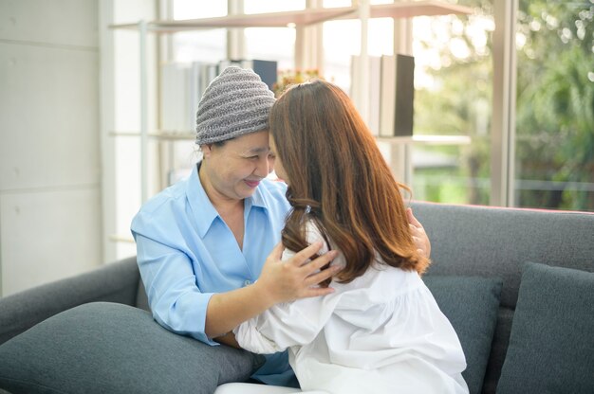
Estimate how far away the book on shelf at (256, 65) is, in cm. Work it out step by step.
Edges: (218, 62), (277, 80)
Real size ~ 25.4 cm
Size in the image = sqrt((277 - 218)**2 + (80 - 62)**2) = 62 px
Focal length ~ 720 px
Depth = focal length * real size / size in the image = 720 * 25.4 / 62 = 295.0 cm
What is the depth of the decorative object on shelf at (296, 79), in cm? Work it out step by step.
Edges: (272, 90), (319, 71)
Real size ~ 20.0 cm
Size in the image = sqrt((319 - 272)**2 + (90 - 71)**2) = 51 px
Depth = focal length * real size / size in the image = 720 * 20.0 / 51 = 282.4 cm
